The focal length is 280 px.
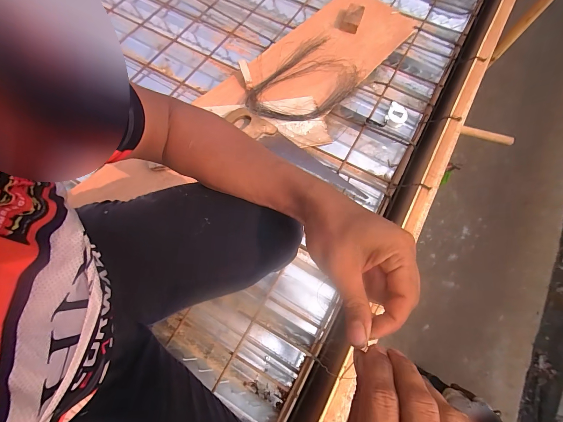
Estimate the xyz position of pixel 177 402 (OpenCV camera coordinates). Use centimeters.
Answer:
(-15.5, 28.5, 41.4)

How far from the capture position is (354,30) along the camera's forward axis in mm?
1049

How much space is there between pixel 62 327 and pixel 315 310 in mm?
537

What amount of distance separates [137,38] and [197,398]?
1237 millimetres

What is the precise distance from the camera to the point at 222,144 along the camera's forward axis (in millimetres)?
324

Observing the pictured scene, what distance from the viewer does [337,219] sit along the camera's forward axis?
0.804ft

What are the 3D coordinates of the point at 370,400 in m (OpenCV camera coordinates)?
(0.054, 0.115, 0.170)

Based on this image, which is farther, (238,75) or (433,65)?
(433,65)

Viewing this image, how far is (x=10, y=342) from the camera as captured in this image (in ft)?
0.659

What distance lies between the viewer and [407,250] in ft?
0.724

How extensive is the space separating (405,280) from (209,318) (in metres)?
0.617

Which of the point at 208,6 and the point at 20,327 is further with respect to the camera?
the point at 208,6

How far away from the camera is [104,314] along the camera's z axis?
0.366 metres

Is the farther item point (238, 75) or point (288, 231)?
point (238, 75)

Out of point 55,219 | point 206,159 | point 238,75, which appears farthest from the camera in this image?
point 238,75

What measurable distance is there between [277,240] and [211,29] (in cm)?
110.2

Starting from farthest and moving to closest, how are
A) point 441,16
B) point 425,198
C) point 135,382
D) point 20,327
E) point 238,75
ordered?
point 441,16 → point 238,75 → point 425,198 → point 135,382 → point 20,327

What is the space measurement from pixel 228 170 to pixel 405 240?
0.646 ft

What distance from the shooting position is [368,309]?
0.745ft

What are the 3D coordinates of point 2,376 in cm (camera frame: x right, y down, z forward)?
(-19.2, 11.4, 19.3)

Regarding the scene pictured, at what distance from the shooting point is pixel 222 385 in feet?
2.176

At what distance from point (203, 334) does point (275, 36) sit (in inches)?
44.95

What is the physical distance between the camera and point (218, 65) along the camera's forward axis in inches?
41.69
